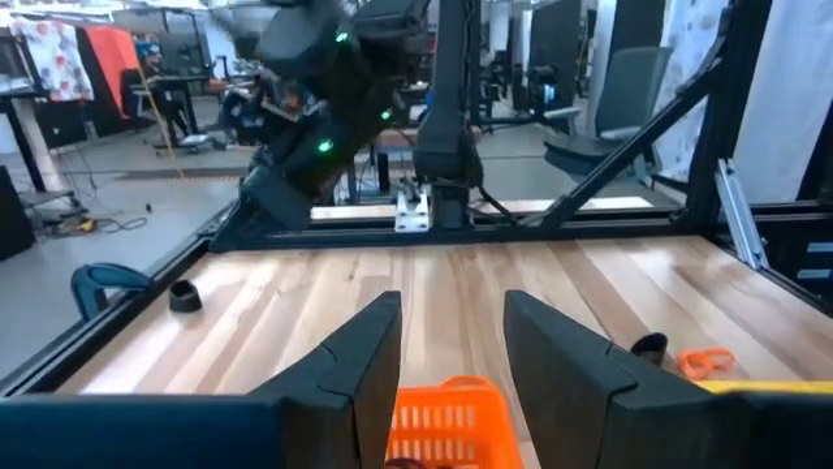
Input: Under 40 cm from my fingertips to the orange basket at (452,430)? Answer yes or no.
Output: Yes.
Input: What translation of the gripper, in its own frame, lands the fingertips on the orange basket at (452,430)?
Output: Right by 1.1 cm, down by 15.5 cm, forward by 11.7 cm.
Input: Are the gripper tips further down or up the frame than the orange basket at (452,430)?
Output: Up.
